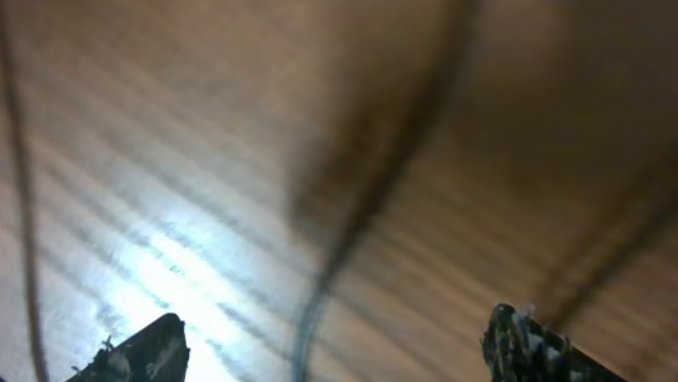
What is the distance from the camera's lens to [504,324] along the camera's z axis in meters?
0.09

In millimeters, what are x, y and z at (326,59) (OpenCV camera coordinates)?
(-4, -39, 125)

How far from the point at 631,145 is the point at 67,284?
188mm

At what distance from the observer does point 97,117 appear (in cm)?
12.9

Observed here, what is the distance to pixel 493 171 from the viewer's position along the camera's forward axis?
5.12 inches

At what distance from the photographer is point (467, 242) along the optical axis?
5.27 inches

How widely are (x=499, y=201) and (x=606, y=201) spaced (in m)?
0.03

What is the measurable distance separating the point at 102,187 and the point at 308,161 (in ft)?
0.22

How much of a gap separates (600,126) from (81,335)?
184 mm

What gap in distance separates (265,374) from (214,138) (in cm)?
8.3

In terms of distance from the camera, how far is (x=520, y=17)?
12.2cm

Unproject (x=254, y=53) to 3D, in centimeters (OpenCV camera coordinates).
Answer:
(-2.5, -4.1, 12.5)

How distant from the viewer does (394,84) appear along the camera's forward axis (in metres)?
0.13

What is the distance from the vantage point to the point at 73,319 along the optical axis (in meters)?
0.14

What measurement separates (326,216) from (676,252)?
111 millimetres

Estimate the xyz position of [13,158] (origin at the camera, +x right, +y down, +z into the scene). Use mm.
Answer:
(-106, -11, 132)

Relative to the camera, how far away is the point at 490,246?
13.4cm

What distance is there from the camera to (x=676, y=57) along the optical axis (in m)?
0.12
